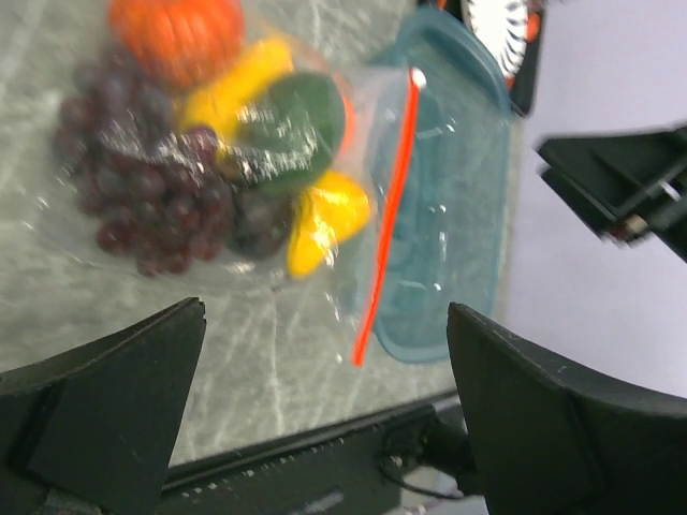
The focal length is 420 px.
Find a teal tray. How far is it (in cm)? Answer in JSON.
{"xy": [447, 247], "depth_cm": 60.9}
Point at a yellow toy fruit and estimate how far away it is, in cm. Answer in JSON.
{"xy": [335, 206], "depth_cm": 30.8}
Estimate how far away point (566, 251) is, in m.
0.747
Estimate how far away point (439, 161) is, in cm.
57.8
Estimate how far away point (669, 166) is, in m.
0.273
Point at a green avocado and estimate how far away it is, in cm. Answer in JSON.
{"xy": [292, 129], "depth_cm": 27.3}
